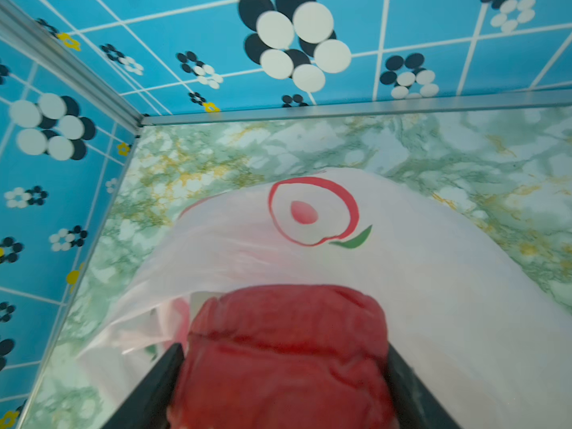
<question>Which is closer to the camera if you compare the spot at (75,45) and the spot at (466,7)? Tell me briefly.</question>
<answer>Looks like the spot at (466,7).</answer>
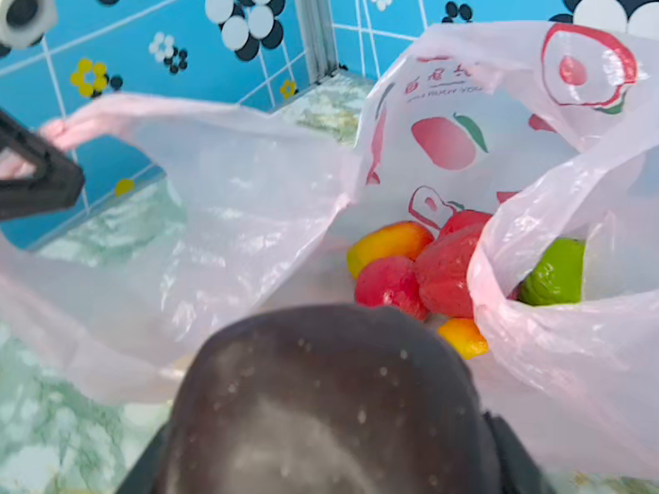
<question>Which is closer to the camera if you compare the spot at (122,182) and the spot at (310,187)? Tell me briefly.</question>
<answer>Looks like the spot at (310,187).</answer>
